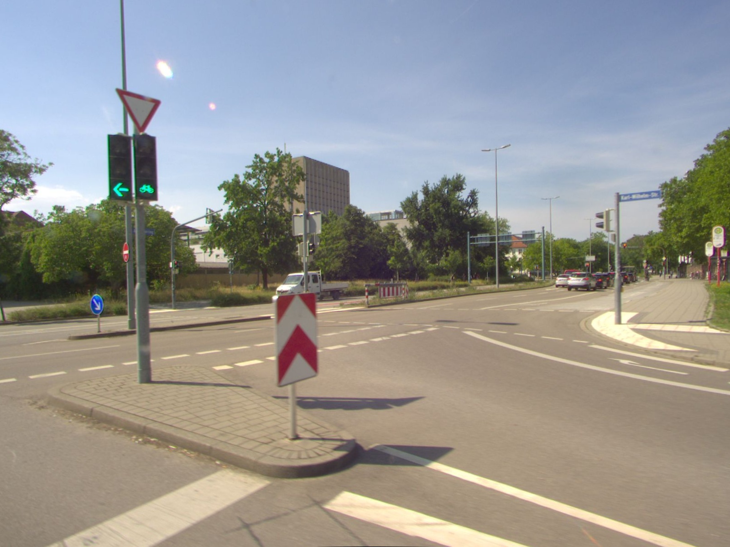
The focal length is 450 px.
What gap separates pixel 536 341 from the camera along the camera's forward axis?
33.9 feet

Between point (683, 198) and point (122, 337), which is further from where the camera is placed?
point (683, 198)

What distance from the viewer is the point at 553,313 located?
1565cm

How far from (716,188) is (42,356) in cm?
5754

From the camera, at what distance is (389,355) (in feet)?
28.5

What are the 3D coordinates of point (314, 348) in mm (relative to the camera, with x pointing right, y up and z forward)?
(-467, -663, 4146)

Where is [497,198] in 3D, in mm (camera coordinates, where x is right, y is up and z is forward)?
(11716, 6408, 39517)

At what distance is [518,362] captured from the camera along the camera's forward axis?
26.4 ft

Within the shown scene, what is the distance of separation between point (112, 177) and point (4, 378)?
399cm

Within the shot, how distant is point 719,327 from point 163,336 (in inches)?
579

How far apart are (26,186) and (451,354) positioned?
174ft

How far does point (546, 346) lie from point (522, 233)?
57.6 meters

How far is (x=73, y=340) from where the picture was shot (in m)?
12.8

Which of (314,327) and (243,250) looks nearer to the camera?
(314,327)

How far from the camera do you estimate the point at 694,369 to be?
759 centimetres

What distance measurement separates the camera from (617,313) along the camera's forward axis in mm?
14676

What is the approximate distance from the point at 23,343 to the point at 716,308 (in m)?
21.0

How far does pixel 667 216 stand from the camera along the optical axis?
56.7 metres

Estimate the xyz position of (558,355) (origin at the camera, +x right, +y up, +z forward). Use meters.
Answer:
(3.80, -1.55, 8.74)

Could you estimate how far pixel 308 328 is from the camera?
4.07 metres

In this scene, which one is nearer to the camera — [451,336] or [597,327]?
[451,336]

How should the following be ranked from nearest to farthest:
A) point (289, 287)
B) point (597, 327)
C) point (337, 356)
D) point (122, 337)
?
point (337, 356) < point (597, 327) < point (122, 337) < point (289, 287)

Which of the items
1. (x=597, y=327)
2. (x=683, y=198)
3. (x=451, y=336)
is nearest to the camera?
(x=451, y=336)
